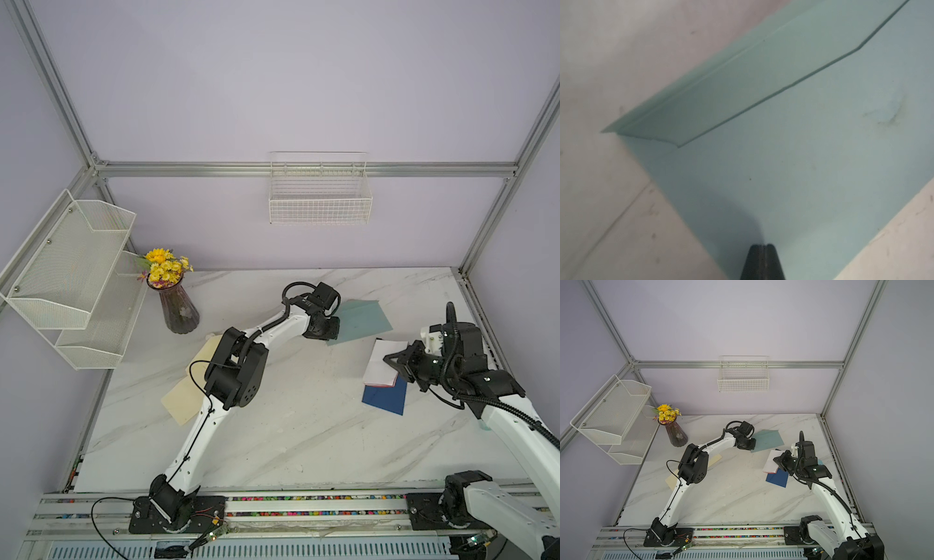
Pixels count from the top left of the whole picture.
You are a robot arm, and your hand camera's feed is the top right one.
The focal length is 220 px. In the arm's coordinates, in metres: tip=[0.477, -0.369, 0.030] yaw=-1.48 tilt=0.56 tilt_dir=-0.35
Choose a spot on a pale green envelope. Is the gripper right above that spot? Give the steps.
Pale green envelope: at (828, 144)
Going straight down, the gripper lands at: (761, 251)
Error right in the image ≈ 0.033 m
Error up in the image ≈ 0.046 m
Image right, in the arm's axes = (cos(yaw), sin(yaw)) = (cos(-1.48), sin(-1.48)) = (0.091, -0.996)
Image up, in the arm's axes = (-sin(yaw), cos(yaw)) = (0.996, 0.091)
Move = error right × image right + error up × image up = 0.033 × (0.091, -0.996) + 0.046 × (0.996, 0.091) = (0.049, -0.029) m
New position = tip + move = (0.477, -0.369) + (0.049, -0.029) = (0.526, -0.398) m
Distance to move = √(0.049² + (-0.029)²) = 0.057 m
Lined up (within 0.02 m)? 0.057 ≥ 0.02, so no
